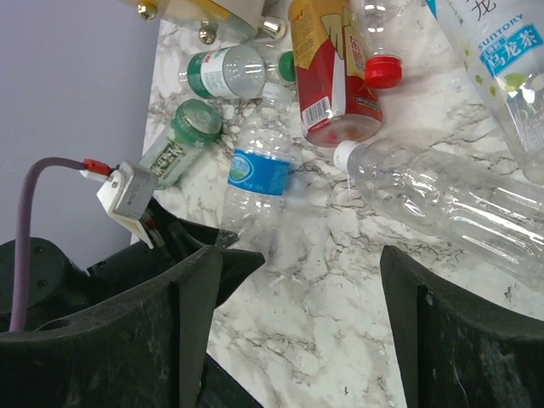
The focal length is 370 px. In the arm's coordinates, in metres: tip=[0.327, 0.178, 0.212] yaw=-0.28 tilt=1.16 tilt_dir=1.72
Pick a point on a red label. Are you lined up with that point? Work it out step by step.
Red label: pixel (331, 68)
Going straight down, the gripper lands at: (477, 248)
Offset right in the image ≈ -0.091 m
Offset up in the image ≈ 0.157 m
Image right, in the arm's axes = (cos(yaw), sin(yaw)) = (cos(-0.28), sin(-0.28)) = (0.961, -0.276)
Image up, in the arm's axes = (-sin(yaw), cos(yaw)) = (0.276, 0.961)
Move = offset right * image right + offset up * image up = -0.091 * (0.961, -0.276) + 0.157 * (0.276, 0.961) = (-0.044, 0.176) m
New position = tip + move = (0.327, 0.178) + (-0.044, 0.176) = (0.283, 0.354) m
Distance to move = sqrt((-0.044)^2 + 0.176^2) = 0.181 m
Lined up (within 0.02 m)? 0.181 >= 0.02, so no
